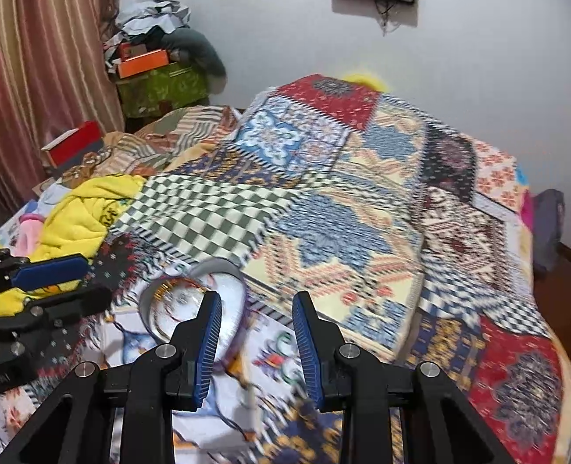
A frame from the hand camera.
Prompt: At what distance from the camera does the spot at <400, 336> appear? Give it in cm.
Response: 20.8 cm

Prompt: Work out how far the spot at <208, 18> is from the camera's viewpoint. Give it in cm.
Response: 123.2 cm

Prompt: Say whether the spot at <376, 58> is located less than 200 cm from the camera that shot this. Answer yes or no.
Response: yes

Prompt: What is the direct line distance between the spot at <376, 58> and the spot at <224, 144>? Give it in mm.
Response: 1034 mm

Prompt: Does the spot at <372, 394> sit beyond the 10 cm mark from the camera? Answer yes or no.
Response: no

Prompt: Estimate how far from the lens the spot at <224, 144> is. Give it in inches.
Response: 21.0 in

